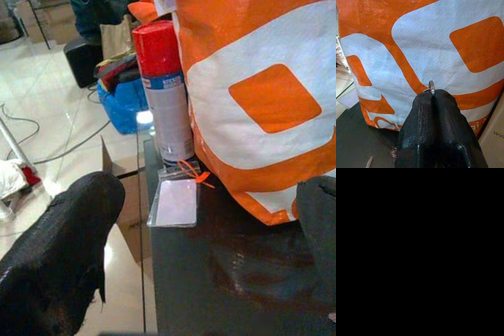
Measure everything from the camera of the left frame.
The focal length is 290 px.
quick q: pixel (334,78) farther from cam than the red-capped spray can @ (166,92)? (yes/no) no
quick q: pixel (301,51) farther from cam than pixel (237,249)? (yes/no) no
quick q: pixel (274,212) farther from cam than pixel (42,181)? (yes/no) no
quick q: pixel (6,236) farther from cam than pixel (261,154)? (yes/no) yes
